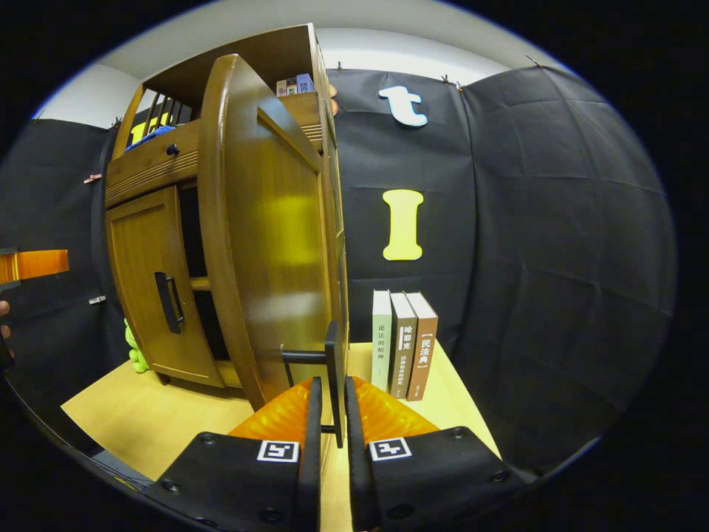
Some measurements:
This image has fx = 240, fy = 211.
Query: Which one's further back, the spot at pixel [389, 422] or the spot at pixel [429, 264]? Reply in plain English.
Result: Measured from the camera, the farther of the spot at pixel [389, 422] and the spot at pixel [429, 264] is the spot at pixel [429, 264].
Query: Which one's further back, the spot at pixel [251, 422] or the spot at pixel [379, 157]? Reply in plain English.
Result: Measured from the camera, the farther of the spot at pixel [251, 422] and the spot at pixel [379, 157] is the spot at pixel [379, 157].
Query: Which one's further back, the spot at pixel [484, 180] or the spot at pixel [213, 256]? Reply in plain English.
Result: Measured from the camera, the farther of the spot at pixel [484, 180] and the spot at pixel [213, 256] is the spot at pixel [484, 180].
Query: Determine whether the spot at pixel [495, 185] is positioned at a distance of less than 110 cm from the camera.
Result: Yep.
